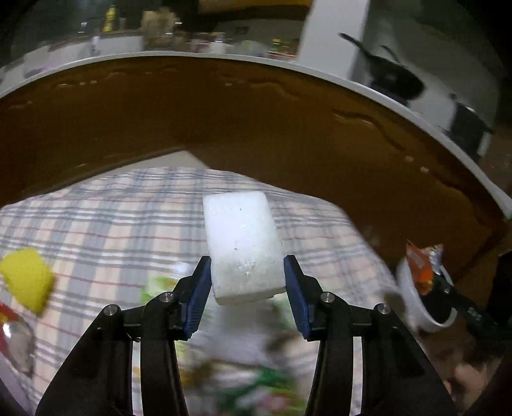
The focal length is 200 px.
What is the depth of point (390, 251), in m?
0.65
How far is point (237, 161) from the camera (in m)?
1.10
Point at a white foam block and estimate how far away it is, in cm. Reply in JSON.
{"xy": [242, 237], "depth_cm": 12.7}
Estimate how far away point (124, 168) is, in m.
1.15
